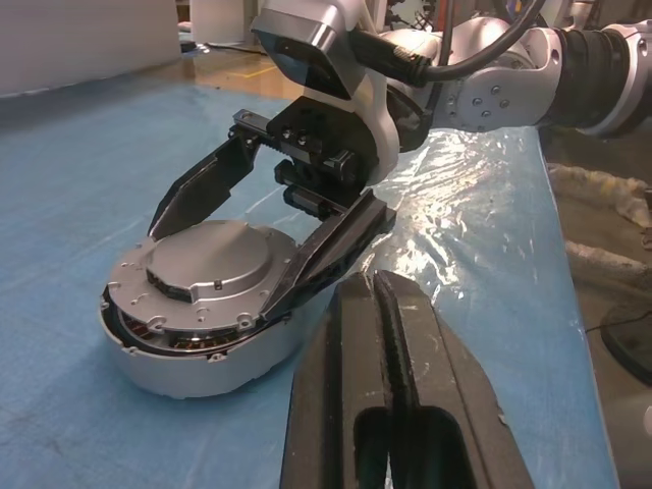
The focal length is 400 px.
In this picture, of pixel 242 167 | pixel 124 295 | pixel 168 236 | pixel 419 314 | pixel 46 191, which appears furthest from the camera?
pixel 46 191

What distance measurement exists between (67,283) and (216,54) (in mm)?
901

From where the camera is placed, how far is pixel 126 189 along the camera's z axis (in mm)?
344

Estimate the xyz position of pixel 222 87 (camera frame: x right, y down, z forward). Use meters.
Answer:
(-0.182, -0.279, 0.682)

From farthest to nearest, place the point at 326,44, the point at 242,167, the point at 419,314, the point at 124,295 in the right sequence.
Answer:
the point at 242,167 → the point at 124,295 → the point at 326,44 → the point at 419,314

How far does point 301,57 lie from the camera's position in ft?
0.53

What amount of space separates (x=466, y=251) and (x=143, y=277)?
21.3 centimetres

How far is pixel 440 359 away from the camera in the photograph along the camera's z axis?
0.219ft

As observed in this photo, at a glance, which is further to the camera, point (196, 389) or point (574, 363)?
point (574, 363)

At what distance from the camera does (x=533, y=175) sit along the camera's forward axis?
416 millimetres

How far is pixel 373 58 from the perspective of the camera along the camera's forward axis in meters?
0.15

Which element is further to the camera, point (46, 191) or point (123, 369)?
point (46, 191)

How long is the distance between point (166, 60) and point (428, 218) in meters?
0.80

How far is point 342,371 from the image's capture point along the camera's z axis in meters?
0.06

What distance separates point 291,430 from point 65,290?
0.23m

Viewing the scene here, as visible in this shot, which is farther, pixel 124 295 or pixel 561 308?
pixel 561 308

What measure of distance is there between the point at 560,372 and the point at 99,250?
0.29 meters

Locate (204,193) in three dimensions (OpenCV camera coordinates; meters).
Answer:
(-0.064, -0.029, 0.207)

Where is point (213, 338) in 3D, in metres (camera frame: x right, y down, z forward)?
(-0.046, 0.036, 0.160)

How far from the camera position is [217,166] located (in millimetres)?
209

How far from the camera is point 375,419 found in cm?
6.1

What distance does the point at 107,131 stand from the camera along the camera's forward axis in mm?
467

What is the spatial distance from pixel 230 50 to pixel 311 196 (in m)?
0.99
